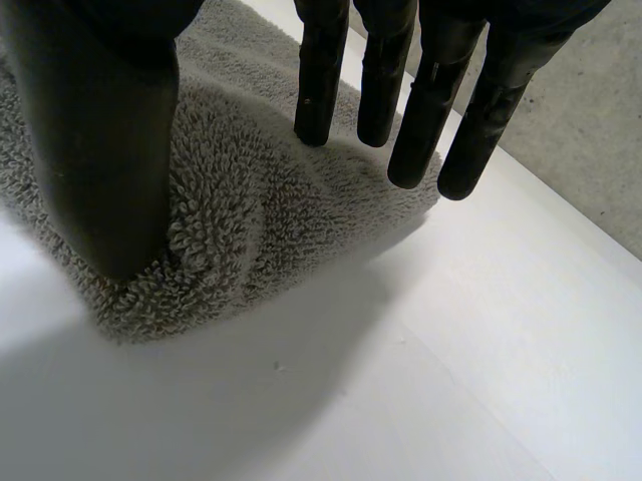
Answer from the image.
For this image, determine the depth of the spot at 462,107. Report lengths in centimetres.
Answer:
64.0 centimetres
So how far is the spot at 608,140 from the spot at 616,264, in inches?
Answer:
7.5 inches
